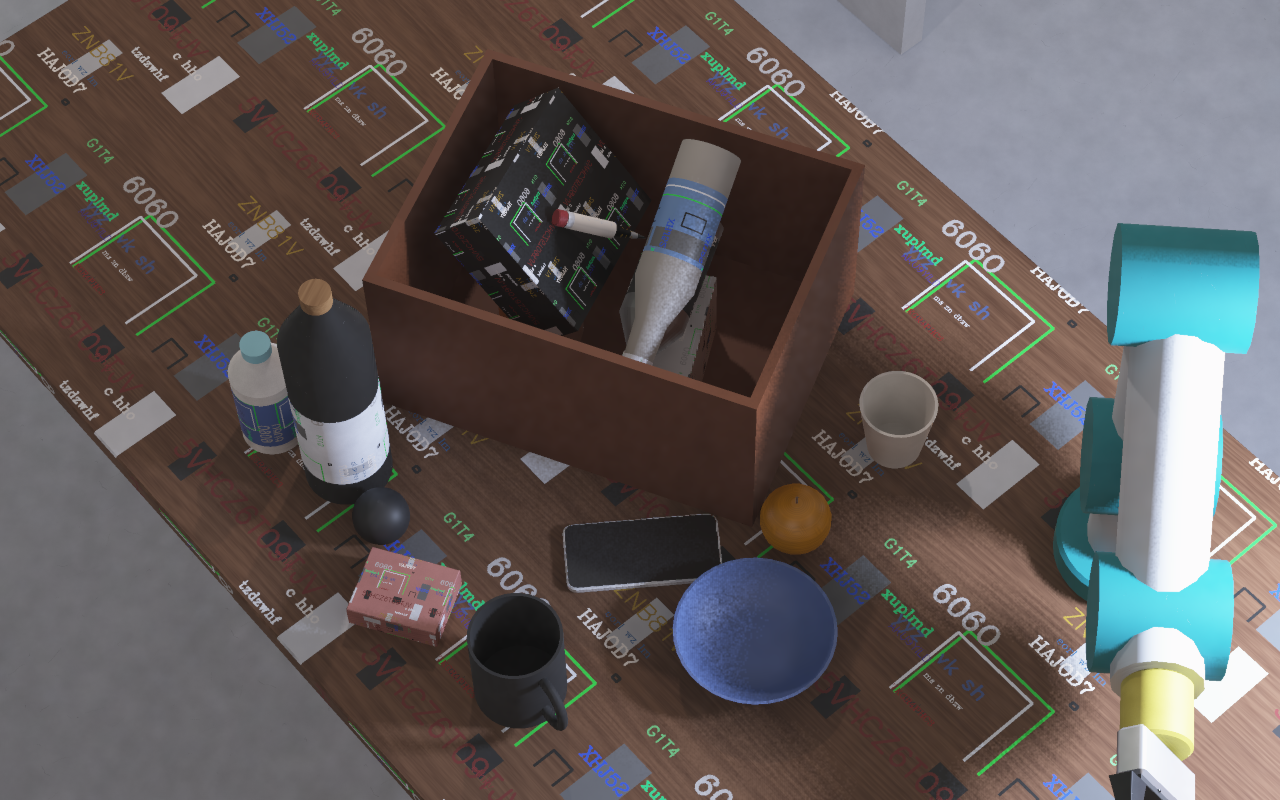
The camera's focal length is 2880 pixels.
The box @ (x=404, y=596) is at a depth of 9 ft.
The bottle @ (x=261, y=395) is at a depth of 9 ft.
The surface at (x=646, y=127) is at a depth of 9 ft.
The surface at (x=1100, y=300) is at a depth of 13 ft.
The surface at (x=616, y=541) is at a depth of 9 ft.
